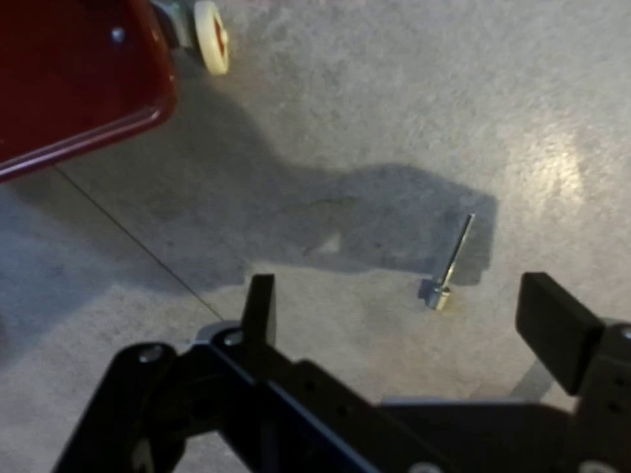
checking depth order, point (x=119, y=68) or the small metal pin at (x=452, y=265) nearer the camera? The closer one is point (x=119, y=68).
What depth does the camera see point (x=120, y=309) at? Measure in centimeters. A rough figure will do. I'd estimate 19 centimeters.
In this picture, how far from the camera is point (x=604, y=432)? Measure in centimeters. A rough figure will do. 8 centimeters.
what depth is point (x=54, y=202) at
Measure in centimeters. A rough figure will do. 18 centimeters, roughly.
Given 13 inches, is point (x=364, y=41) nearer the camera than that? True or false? True.
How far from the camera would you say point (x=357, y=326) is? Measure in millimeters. It's about 193 millimeters away.
